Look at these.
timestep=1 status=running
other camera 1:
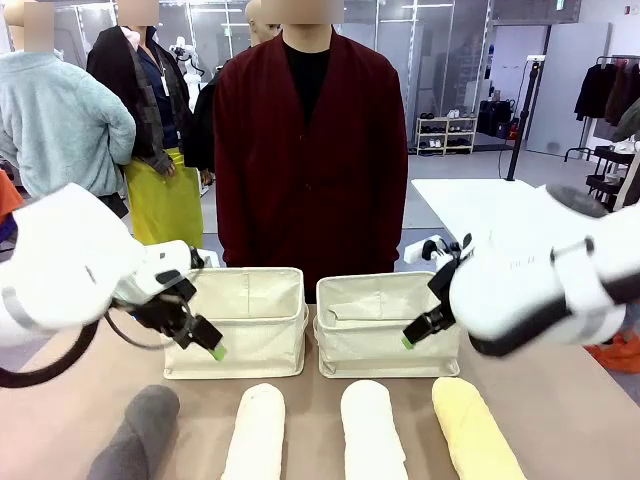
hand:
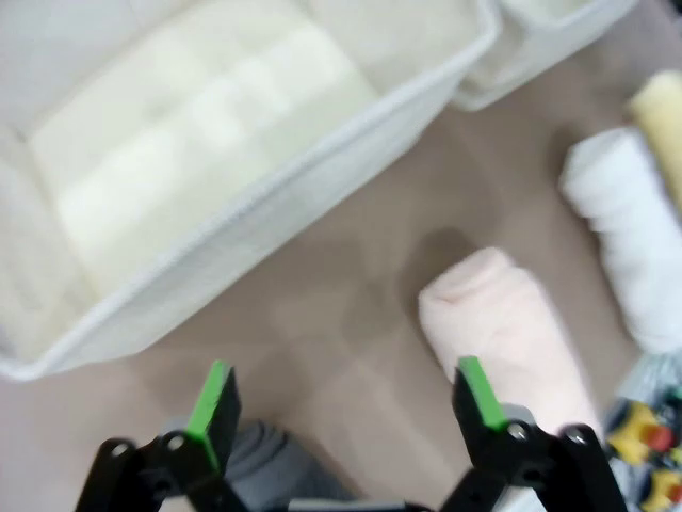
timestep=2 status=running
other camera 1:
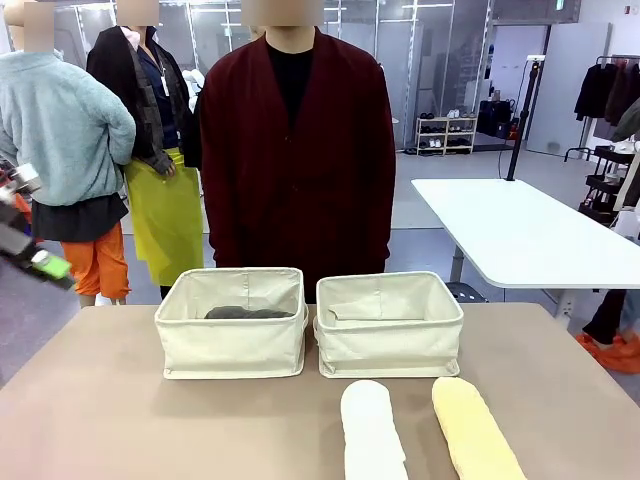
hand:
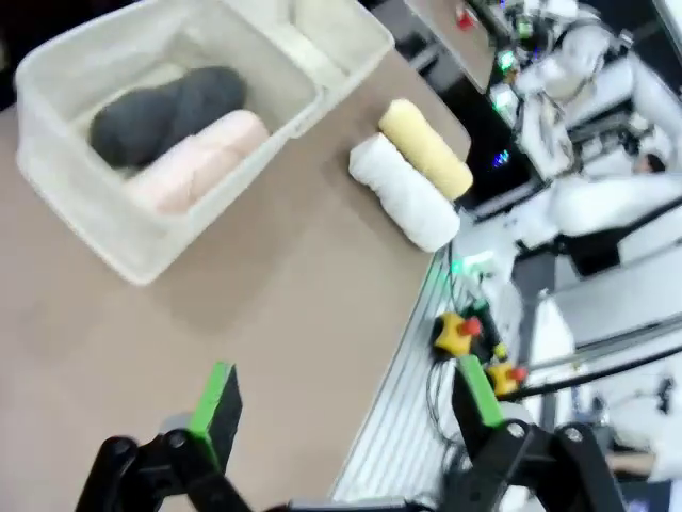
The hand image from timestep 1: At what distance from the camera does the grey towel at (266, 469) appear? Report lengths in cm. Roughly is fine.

~19 centimetres

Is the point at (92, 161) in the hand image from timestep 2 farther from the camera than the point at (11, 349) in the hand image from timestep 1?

Yes

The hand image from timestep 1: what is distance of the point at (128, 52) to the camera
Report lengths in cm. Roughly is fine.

~25 centimetres

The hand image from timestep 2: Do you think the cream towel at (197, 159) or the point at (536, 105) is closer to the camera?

The cream towel at (197, 159)

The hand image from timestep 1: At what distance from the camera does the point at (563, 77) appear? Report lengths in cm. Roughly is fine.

~32 centimetres

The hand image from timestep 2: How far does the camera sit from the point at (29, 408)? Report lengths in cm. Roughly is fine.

~24 centimetres

